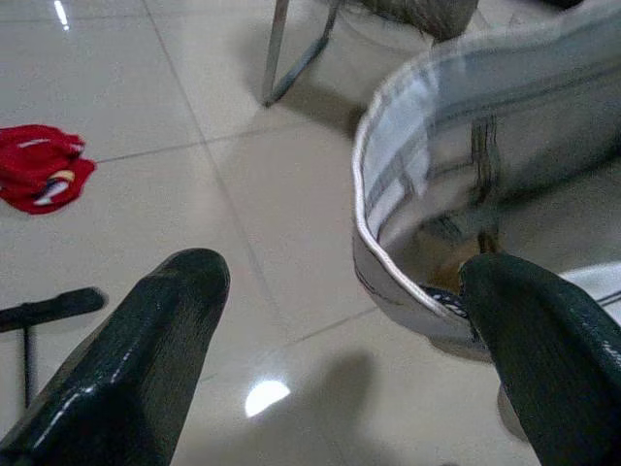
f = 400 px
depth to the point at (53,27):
108.0cm
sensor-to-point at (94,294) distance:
73.3cm
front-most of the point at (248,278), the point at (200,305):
the point at (200,305)
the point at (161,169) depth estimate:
92.9cm
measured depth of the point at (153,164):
93.2cm
